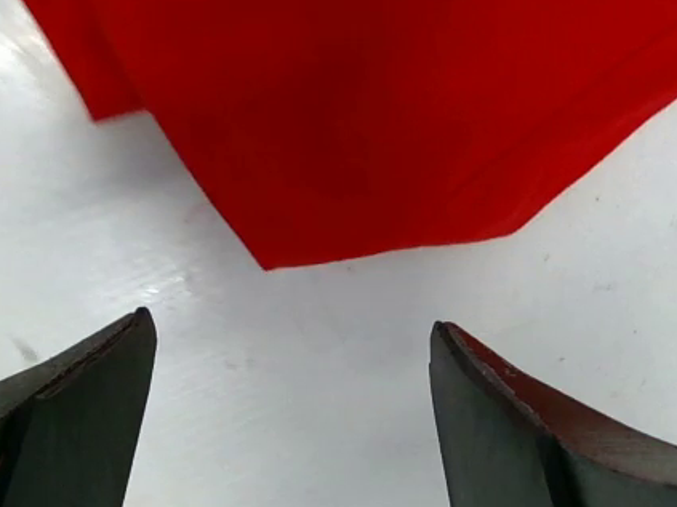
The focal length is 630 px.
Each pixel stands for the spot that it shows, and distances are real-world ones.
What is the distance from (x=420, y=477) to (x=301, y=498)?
0.053 m

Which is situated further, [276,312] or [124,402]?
[276,312]

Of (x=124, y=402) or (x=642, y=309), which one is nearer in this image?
(x=124, y=402)

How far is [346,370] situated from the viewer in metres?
0.247

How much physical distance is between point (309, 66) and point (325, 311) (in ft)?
0.292

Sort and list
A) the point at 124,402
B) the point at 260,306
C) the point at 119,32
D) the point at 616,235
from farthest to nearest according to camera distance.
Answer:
the point at 616,235
the point at 260,306
the point at 119,32
the point at 124,402

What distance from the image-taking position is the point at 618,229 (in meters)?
0.251

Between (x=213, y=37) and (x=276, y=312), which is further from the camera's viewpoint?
(x=276, y=312)

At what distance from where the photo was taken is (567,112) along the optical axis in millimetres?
224

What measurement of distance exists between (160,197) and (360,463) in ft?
0.459

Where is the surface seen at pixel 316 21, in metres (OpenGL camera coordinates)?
(-0.007, 0.073, -0.198)

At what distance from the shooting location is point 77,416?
101 millimetres

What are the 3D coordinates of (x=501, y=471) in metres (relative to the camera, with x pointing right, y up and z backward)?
(0.024, -0.032, -0.094)

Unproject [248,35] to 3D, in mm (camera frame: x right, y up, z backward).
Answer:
(-28, 68, -195)

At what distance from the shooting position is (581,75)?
221 millimetres

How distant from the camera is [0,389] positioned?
0.311ft

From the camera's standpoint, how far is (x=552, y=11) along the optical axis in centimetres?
21.2

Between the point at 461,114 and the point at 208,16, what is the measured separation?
0.090 metres

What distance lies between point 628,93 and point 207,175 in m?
0.152

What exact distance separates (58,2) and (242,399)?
0.496 feet

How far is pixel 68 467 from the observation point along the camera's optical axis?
98mm

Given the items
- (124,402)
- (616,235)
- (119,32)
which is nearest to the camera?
(124,402)

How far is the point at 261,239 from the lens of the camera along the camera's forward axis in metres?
0.220
